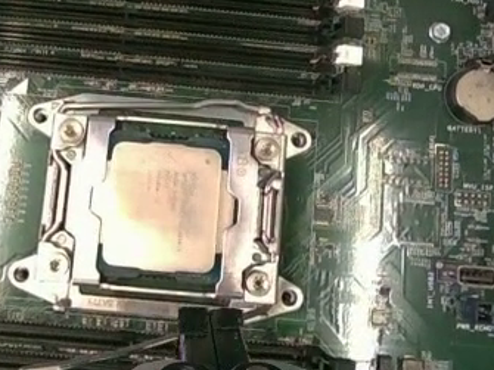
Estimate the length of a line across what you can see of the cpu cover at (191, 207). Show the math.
Real size ≈ 8.3 cm
Edges: (43, 198), (282, 214)
Apparent size = √((282 - 43)² + (214 - 198)²) = 240 px
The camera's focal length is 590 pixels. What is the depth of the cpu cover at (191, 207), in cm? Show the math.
Depth = focal length × real size / apparent size = 590 × 8.3 / 240 = 20.4 cm
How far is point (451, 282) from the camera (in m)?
0.208
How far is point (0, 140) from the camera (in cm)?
21.0
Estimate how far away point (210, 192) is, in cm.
20.2
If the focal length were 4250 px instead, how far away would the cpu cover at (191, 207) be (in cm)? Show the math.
Depth = focal length × real size / apparent size = 4250 × 8.3 / 240 = 147.0 cm
